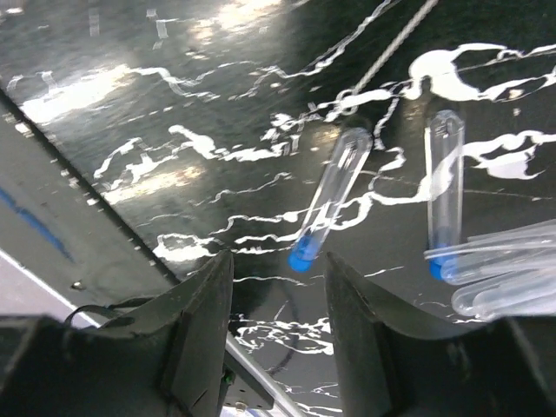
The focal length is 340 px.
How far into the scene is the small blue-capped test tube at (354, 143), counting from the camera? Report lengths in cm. It's about 13.7 cm away.
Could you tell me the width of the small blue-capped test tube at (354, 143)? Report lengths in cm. Maybe 1.3 cm.
